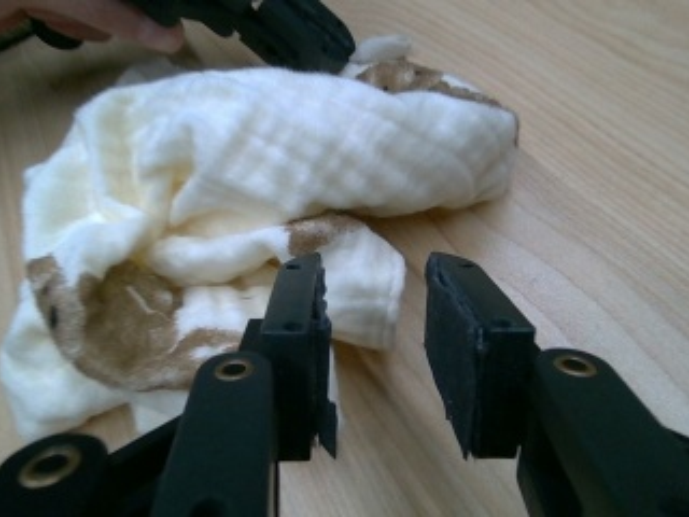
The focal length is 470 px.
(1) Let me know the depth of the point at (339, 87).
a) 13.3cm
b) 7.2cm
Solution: a) 13.3cm
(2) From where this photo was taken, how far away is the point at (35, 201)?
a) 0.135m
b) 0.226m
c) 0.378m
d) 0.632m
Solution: a) 0.135m
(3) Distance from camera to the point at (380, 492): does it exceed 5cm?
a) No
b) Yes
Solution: b) Yes
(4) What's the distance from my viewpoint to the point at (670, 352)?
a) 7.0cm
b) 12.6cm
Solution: b) 12.6cm
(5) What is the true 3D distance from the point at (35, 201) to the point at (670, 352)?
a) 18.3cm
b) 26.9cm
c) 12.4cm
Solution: a) 18.3cm
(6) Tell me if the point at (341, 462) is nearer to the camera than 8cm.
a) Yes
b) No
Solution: b) No
